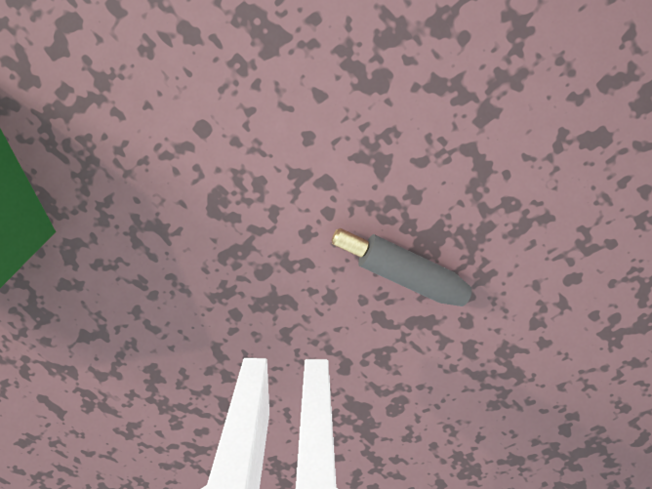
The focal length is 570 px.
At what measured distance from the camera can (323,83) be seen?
0.15 meters

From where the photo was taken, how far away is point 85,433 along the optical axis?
23.1 centimetres

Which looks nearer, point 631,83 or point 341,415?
point 631,83

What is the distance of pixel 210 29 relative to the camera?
0.492 ft

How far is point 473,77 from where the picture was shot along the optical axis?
0.496 feet

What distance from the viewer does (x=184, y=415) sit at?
0.22m

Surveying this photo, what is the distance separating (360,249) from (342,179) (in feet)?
0.07

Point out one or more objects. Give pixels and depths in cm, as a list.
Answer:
- plug (405, 267): 17.1 cm

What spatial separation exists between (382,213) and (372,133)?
0.083 feet

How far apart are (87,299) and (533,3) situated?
164 millimetres

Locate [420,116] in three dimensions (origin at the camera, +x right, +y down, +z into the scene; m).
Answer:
(0.026, -0.035, 0.158)

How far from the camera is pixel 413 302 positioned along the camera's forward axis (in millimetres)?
189

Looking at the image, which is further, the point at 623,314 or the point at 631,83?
the point at 623,314

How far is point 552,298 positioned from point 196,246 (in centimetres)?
11.6

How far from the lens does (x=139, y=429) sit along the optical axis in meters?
0.23

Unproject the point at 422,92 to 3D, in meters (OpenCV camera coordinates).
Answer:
(0.026, -0.041, 0.154)

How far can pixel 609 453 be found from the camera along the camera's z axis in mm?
218

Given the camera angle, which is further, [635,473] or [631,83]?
[635,473]
